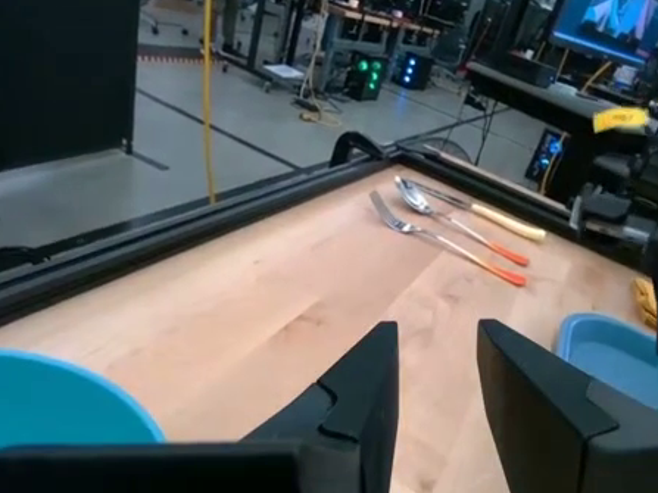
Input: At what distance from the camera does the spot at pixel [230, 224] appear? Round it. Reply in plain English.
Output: Judging by eye, the spot at pixel [230, 224] is 46 cm from the camera.
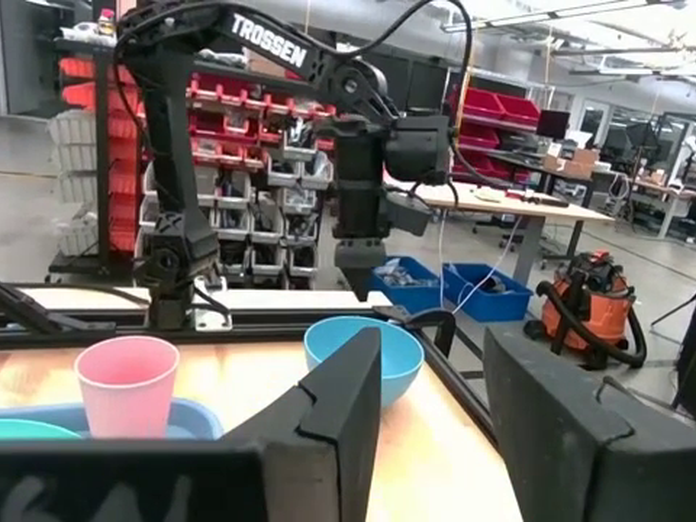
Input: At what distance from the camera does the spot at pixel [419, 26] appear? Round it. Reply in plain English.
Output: Judging by eye, the spot at pixel [419, 26] is 493 cm from the camera.
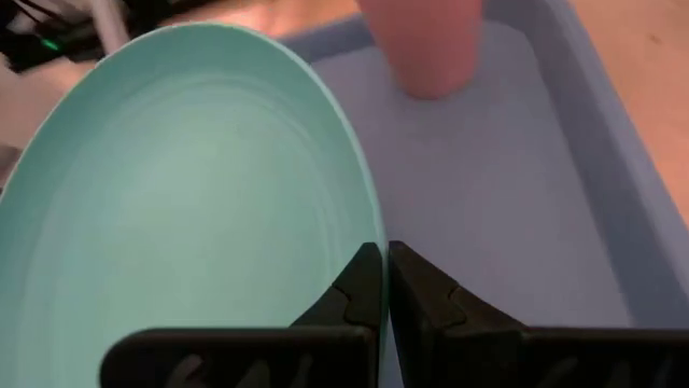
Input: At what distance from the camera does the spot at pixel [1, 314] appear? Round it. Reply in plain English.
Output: Judging by eye, the spot at pixel [1, 314] is 16 cm from the camera.
